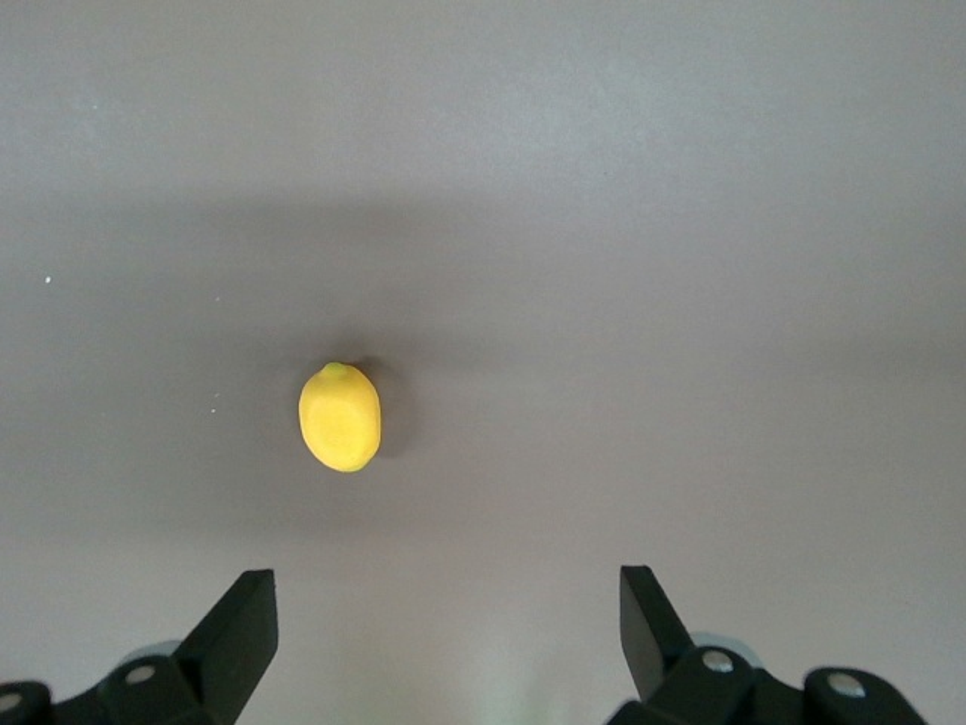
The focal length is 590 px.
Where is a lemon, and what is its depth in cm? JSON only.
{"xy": [340, 399], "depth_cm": 44.5}
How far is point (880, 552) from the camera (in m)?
0.550
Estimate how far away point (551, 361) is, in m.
0.485
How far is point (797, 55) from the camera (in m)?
0.413
